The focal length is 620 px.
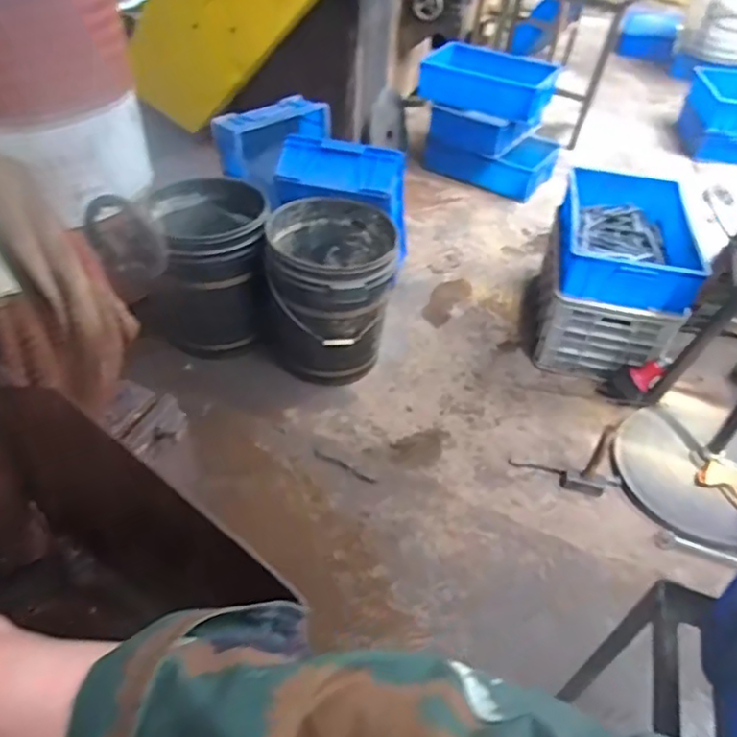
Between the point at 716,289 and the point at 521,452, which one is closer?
the point at 521,452

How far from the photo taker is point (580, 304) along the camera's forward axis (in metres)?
1.789

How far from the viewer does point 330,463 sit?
1595 mm

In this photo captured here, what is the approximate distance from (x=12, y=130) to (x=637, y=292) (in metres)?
1.649

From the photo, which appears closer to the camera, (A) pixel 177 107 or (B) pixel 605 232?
(B) pixel 605 232

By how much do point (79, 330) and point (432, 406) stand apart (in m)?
1.343

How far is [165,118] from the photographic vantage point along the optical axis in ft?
8.266

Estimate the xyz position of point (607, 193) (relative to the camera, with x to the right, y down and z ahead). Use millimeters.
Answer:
(816, -597, 2099)

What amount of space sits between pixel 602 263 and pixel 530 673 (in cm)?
106.0

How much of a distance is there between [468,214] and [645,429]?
4.383 feet

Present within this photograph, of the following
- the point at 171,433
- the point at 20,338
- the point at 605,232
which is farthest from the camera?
the point at 605,232

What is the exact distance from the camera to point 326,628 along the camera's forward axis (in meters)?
1.332

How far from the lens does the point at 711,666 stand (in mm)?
642

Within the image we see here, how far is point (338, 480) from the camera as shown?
157.4cm

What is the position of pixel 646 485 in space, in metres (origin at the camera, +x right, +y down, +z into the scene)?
(0.753, 0.316, 1.670)

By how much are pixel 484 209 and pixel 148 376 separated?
1.709 meters

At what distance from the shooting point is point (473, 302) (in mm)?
2208

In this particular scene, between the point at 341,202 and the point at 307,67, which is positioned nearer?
the point at 341,202

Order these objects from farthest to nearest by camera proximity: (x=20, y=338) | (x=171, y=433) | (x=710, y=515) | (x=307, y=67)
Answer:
(x=307, y=67), (x=710, y=515), (x=171, y=433), (x=20, y=338)

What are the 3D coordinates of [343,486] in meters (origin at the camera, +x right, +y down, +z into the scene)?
(-0.065, 0.299, 1.567)

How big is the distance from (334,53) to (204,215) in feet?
3.282

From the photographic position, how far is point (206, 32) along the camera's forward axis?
7.549 feet

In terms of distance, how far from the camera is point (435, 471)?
1636mm
